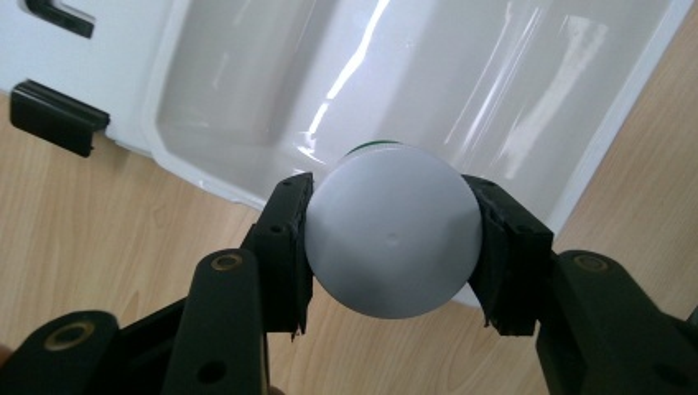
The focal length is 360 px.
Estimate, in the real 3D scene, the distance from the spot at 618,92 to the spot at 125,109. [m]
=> 0.288
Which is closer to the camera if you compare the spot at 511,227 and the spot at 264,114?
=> spot at 511,227
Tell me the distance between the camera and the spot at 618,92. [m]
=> 0.133
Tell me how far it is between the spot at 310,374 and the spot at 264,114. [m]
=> 0.222
